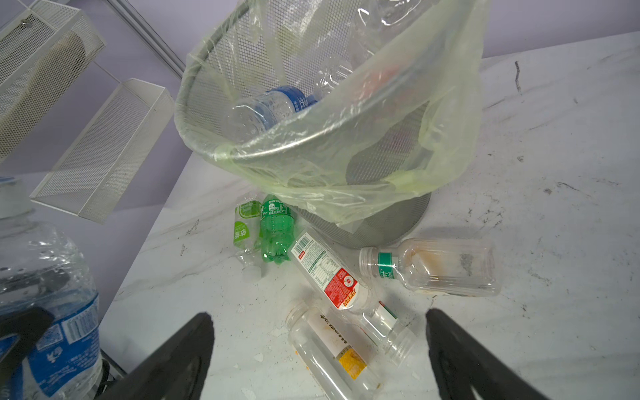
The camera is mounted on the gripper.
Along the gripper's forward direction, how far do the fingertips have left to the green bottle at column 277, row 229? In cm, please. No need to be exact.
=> ~26 centimetres
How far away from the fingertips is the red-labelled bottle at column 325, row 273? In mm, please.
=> ~225 millimetres
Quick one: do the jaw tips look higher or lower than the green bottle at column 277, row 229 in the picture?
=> lower
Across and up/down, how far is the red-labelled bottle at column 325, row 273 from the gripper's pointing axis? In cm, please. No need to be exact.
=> right: 2 centimetres, down: 15 centimetres
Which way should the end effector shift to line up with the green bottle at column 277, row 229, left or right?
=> left
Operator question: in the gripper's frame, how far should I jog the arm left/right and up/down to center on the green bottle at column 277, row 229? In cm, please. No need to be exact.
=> left: 6 centimetres, down: 14 centimetres
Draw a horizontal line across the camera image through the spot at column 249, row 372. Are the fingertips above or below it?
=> above
